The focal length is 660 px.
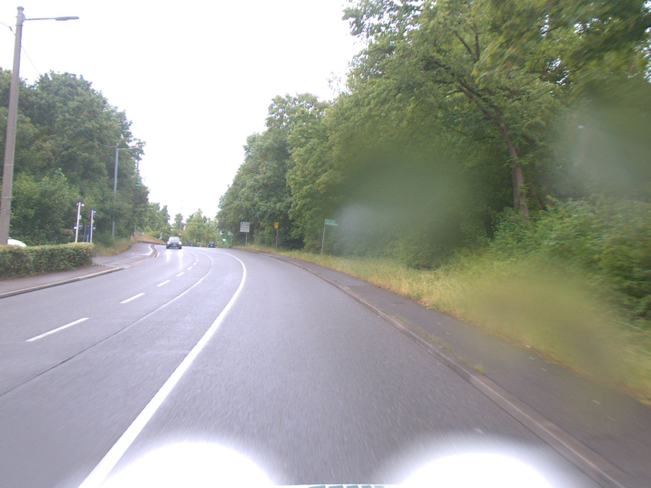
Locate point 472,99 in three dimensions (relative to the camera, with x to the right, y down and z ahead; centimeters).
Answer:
(486, -457, 2181)

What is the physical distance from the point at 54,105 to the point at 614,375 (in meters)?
55.3

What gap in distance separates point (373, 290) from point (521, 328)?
31.6 feet

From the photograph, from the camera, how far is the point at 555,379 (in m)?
7.03

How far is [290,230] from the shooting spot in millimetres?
72025

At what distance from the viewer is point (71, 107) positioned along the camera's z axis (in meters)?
50.3

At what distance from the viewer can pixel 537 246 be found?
19.2 metres

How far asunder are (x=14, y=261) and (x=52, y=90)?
129 ft

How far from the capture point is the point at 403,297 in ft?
57.4

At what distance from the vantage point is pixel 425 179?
24831 mm

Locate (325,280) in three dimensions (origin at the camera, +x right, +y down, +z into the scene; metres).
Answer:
(-0.01, 1.37, 25.88)

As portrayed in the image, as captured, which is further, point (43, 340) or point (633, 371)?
point (43, 340)

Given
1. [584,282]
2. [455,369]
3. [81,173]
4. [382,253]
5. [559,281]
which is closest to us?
[455,369]

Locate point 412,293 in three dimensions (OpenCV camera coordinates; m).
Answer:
(2.27, 1.22, 17.20)

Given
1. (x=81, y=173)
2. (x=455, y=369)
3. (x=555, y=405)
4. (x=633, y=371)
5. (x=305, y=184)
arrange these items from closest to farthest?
(x=555, y=405) < (x=633, y=371) < (x=455, y=369) < (x=305, y=184) < (x=81, y=173)

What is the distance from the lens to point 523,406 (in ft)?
19.7

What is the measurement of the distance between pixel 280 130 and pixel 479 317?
63.4 meters

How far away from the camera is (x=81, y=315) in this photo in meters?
13.3

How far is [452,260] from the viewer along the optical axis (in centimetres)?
2404

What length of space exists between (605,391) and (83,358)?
6.20 meters

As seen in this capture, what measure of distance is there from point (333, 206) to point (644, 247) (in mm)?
39920

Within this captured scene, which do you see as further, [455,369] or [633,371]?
[455,369]

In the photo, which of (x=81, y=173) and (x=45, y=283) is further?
(x=81, y=173)
